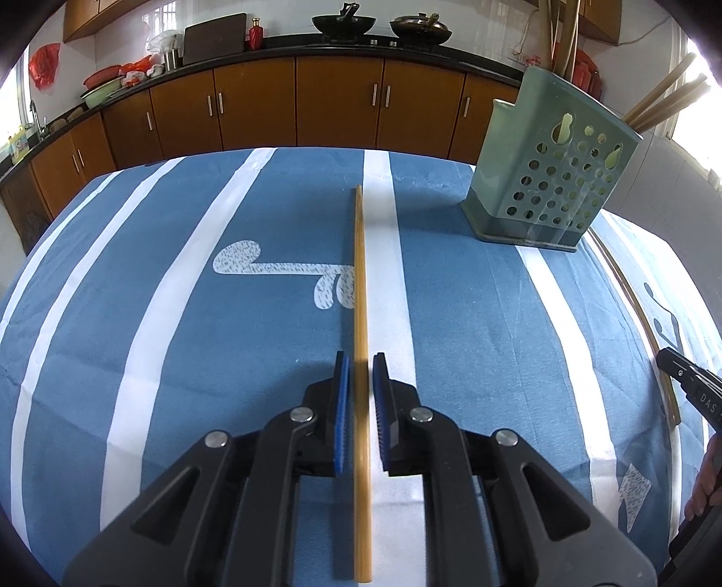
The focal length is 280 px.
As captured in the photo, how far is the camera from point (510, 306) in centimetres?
15.9

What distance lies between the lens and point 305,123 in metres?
1.057

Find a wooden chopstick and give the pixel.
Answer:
(360,289)

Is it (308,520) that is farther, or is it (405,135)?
(405,135)

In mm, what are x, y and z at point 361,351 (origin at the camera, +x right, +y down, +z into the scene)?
(0, 27, 130)

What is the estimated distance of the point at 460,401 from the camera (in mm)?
119

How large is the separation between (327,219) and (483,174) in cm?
12.6

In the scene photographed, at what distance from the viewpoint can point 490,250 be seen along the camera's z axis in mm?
193

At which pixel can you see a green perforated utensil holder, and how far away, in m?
(551,167), 0.145 m

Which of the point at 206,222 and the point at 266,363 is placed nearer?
the point at 266,363

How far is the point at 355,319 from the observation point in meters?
0.143

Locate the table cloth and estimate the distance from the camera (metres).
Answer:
(181, 316), 0.135 metres

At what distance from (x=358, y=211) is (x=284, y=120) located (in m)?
1.145

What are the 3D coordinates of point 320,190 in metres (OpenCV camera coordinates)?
(-0.034, -0.089, 0.224)

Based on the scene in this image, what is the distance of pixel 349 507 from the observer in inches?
3.40

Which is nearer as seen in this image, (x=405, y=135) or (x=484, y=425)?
(x=484, y=425)

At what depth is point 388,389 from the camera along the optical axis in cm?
9.1

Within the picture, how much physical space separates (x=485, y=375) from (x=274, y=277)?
13.0cm

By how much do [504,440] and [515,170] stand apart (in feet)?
0.544

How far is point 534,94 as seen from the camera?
0.107m
